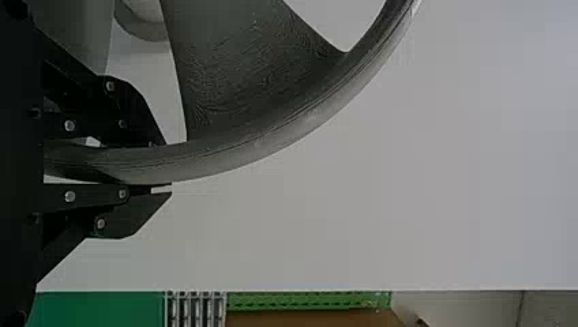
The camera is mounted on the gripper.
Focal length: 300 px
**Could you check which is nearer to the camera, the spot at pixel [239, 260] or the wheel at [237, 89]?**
The wheel at [237, 89]

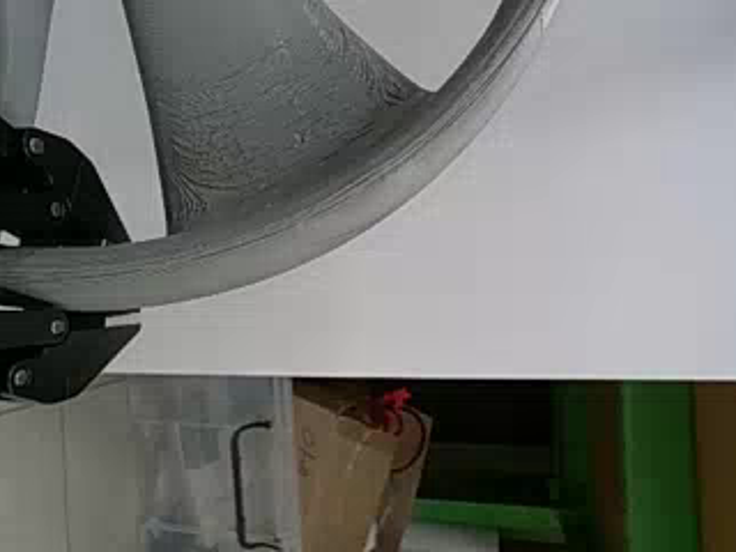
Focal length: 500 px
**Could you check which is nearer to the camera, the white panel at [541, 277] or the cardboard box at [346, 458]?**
The white panel

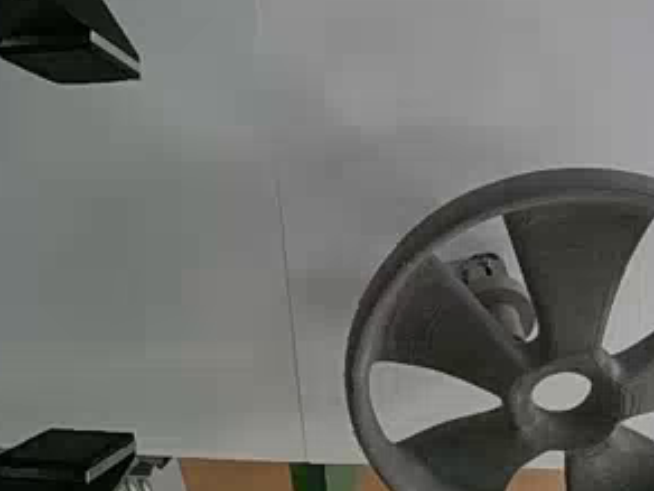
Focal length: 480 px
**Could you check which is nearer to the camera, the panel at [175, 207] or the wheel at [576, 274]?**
The wheel

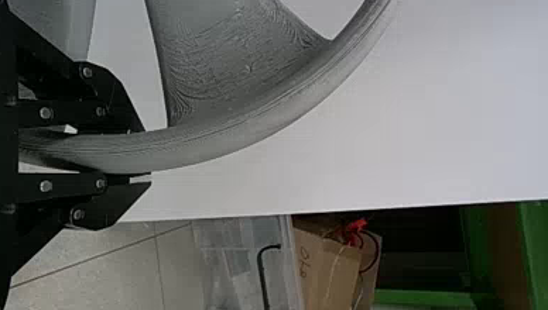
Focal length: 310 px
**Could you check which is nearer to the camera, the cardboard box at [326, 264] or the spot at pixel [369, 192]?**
The spot at pixel [369, 192]

